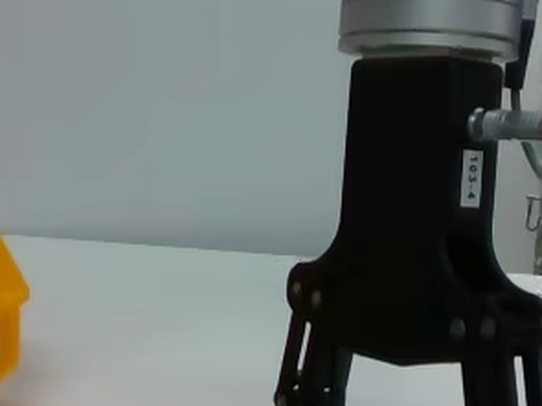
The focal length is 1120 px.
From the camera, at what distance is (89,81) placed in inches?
33.39

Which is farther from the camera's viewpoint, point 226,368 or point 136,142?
point 136,142

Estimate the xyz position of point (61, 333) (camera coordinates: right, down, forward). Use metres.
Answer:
(-0.123, 0.077, 0.656)

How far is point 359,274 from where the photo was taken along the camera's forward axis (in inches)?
13.46

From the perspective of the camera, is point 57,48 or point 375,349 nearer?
point 375,349

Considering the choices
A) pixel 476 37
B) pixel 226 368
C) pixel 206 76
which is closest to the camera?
pixel 476 37

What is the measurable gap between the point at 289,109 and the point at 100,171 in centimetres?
15.5

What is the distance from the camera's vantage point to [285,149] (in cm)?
84.4

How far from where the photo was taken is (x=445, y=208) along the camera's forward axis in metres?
0.325

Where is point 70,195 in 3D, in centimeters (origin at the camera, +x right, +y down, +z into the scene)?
(-15.7, -0.5, 86.8)

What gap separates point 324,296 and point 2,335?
211mm

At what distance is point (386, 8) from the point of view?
32.3cm

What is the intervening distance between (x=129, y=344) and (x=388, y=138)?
13.55 inches

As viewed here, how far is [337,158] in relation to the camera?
841mm

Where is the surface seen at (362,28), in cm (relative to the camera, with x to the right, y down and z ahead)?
(2.7, -5.1, 32.9)

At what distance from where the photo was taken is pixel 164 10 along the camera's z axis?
83.2 centimetres

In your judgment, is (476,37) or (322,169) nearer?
(476,37)

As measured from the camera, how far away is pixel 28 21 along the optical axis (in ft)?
2.768

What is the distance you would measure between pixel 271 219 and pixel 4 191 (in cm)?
21.2

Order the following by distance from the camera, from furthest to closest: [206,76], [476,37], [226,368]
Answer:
[206,76]
[226,368]
[476,37]

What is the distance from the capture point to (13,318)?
0.518m

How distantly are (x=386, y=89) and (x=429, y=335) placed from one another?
0.072 m

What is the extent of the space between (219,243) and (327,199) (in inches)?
3.56
